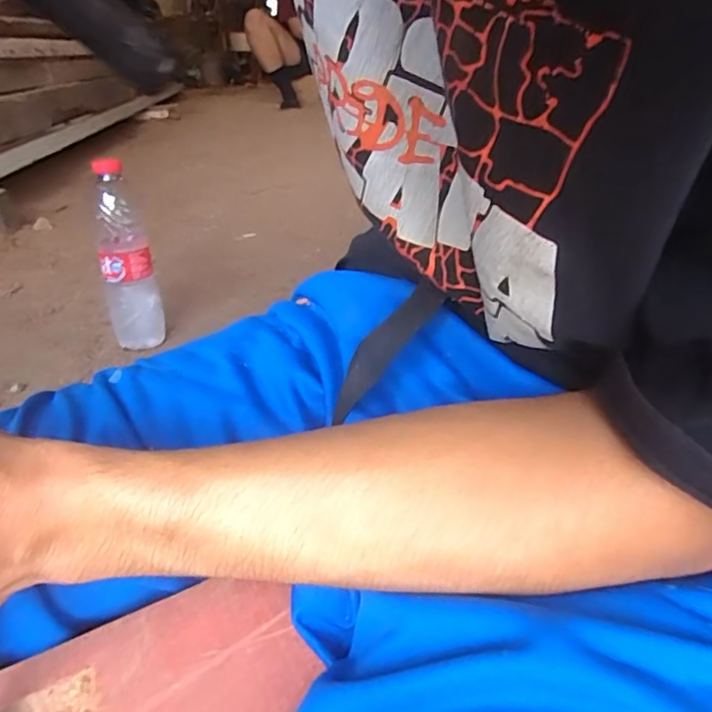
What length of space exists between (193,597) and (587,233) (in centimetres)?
26.3

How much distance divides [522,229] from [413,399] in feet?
0.48

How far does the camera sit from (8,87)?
4.578ft

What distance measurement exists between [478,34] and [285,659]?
266 mm

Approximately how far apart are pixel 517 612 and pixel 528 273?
11.0 cm

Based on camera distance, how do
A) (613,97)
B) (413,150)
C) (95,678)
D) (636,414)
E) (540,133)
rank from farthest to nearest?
(95,678) > (413,150) > (636,414) > (540,133) > (613,97)

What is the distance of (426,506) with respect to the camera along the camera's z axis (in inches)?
7.83

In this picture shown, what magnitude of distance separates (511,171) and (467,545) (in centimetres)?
12.0

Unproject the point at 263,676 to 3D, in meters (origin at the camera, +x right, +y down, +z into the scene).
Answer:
(-0.042, 0.146, 0.269)

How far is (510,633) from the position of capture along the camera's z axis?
0.608 feet

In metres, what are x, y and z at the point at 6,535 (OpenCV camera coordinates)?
(-0.121, 0.062, 0.199)

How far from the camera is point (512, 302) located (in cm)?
21.3

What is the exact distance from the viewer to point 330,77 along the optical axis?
0.24m

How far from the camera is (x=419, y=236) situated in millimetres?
261

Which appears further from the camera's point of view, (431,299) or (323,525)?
(431,299)

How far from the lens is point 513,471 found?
0.653ft

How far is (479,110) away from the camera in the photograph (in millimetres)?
174

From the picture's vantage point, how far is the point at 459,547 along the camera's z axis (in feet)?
0.64

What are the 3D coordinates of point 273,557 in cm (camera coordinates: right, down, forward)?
(-2.9, 7.0, 20.4)

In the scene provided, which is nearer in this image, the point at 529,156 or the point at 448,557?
the point at 529,156

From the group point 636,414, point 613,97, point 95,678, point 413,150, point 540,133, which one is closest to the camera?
point 613,97

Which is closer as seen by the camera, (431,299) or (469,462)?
(469,462)

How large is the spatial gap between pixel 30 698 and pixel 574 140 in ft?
1.05
